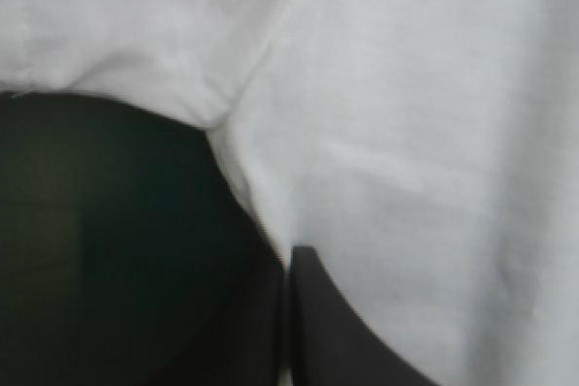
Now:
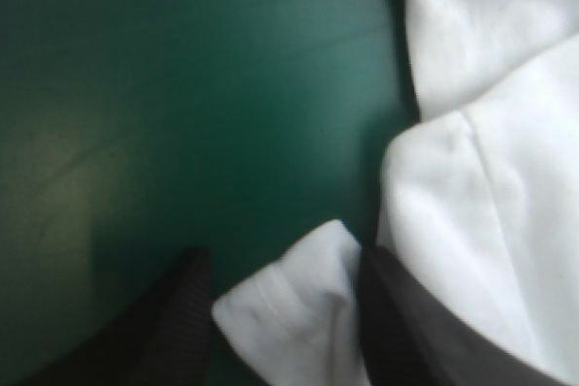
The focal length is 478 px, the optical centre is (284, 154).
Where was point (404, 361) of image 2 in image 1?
on the gripper
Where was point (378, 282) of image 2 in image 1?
on the gripper
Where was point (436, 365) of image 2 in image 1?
on the gripper
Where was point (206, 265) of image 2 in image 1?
on the gripper
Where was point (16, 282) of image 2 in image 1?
out of view
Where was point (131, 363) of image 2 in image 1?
on the gripper
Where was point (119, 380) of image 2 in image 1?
on the gripper
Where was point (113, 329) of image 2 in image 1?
on the gripper
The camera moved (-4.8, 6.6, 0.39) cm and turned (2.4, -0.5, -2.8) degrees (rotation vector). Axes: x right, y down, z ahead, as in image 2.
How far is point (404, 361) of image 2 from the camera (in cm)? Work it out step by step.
Same point in image 1: it moves with the camera, so can't triangulate
Estimated depth: about 8.2 cm
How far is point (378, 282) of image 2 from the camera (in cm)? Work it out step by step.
Same point in image 1: it moves with the camera, so can't triangulate
Estimated depth: about 9.9 cm
